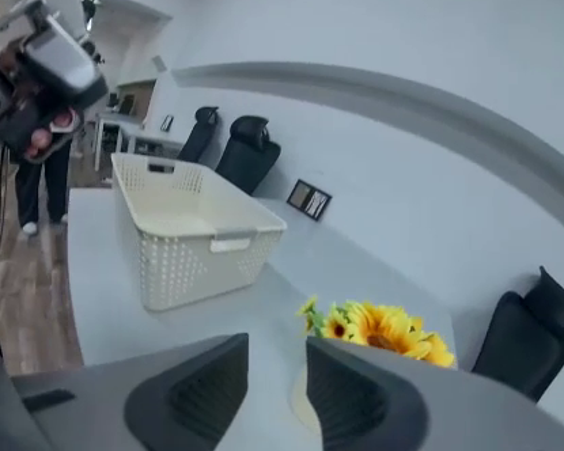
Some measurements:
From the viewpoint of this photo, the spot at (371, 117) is eighty-three centimetres away.
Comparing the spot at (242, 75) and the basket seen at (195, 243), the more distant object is the spot at (242, 75).
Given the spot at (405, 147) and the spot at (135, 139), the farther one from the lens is the spot at (135, 139).
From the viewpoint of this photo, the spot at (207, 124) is one hundred thirty-eight centimetres away.
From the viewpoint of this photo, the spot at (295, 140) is one hundred eight centimetres away.
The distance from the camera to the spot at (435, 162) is sixty-eight centimetres.
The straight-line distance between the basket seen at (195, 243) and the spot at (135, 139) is one hundred seventy-seven centimetres.
